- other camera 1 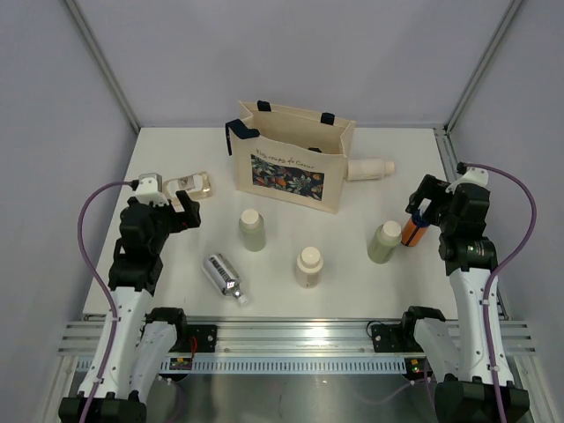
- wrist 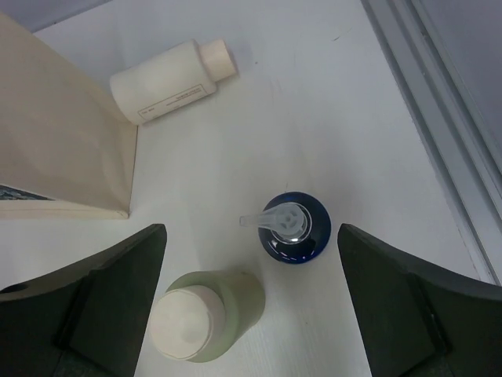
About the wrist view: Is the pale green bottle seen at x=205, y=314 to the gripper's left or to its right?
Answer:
left
